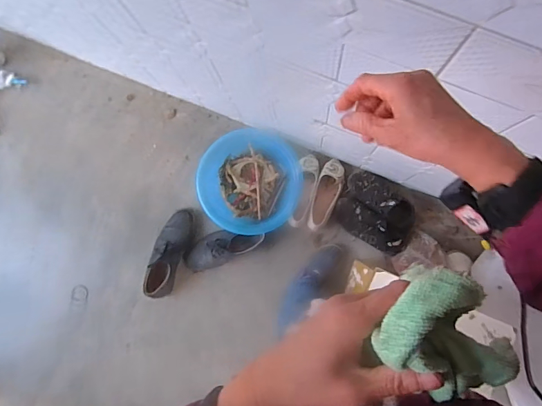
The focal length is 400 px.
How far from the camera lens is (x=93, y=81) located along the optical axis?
1353 mm

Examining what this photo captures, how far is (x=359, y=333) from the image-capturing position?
0.249 meters

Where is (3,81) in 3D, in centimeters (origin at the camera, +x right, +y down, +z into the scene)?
(-82.6, -37.7, 131.4)

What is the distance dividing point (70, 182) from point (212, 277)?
0.539 meters

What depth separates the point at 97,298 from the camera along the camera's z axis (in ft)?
4.266

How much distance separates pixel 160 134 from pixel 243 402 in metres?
1.158

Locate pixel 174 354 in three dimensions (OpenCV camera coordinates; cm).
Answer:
(-28.4, 45.1, 121.8)

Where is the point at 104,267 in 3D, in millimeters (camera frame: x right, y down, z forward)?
(-520, 204, 1307)

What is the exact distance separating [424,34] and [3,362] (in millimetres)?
1508

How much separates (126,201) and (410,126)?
116.3 centimetres

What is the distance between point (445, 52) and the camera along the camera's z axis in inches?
17.38

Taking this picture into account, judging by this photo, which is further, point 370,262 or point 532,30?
point 370,262

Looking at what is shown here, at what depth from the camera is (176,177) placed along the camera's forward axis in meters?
1.325

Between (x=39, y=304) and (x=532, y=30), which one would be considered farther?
(x=39, y=304)

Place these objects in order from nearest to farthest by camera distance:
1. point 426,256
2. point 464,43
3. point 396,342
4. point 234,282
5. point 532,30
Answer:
1. point 396,342
2. point 532,30
3. point 464,43
4. point 426,256
5. point 234,282

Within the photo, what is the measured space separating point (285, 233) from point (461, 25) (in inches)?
34.90

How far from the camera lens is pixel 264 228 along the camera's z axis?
115.7 centimetres

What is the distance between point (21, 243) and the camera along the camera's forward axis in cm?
132.0

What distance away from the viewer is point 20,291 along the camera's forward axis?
1.315m

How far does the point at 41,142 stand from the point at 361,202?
1.030 m

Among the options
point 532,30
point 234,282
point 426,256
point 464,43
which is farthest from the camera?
point 234,282

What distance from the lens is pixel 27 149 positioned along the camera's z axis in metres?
1.331
